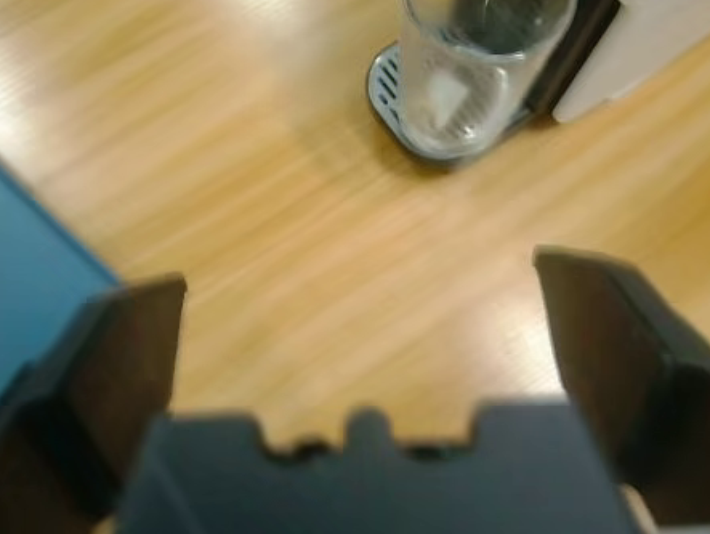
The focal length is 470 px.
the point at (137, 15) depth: 332 millimeters
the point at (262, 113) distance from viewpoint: 313 millimeters
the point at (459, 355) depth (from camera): 272 millimeters
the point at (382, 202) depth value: 297 millimeters
